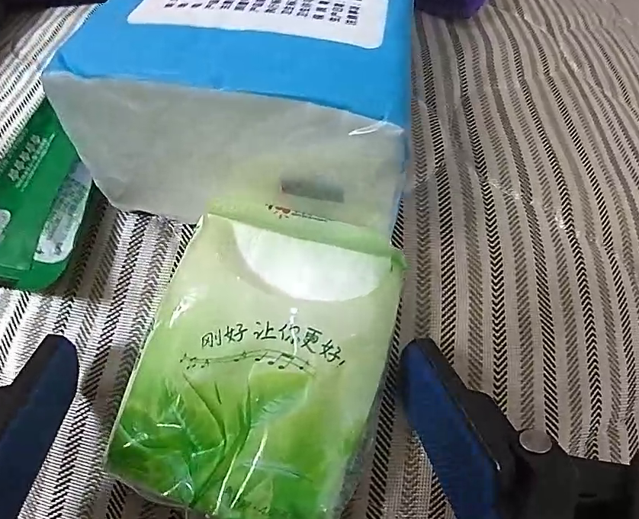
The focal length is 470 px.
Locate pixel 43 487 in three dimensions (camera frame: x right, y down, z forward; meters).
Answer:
(-0.070, 0.063, 0.099)

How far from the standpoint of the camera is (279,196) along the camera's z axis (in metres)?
0.114

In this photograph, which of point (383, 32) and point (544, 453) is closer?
point (544, 453)

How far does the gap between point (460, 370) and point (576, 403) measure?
0.128ft

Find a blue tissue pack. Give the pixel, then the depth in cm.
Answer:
[252, 34], 9.6 cm

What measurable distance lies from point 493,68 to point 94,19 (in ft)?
0.549

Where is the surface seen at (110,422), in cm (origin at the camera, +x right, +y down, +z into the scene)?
(-5.3, 4.4, 11.0)

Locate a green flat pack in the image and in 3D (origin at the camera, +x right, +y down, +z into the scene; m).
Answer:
(23,217), at (-0.094, -0.012, 0.129)

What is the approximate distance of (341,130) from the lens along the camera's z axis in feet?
0.300

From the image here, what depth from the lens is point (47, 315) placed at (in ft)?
0.404

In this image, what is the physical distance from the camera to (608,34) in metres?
0.224

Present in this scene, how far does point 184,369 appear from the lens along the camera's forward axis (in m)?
0.093

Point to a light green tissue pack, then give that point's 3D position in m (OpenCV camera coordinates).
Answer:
(267, 385), at (-0.010, 0.025, 0.092)

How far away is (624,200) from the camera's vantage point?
0.157m

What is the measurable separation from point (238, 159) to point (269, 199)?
0.049 feet

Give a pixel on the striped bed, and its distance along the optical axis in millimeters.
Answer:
(572, 232), 149 millimeters

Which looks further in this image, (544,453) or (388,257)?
(388,257)

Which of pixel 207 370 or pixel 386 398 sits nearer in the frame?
pixel 207 370

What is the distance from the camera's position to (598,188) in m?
0.158

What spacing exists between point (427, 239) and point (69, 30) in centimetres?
20.7

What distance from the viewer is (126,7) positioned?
0.340 feet
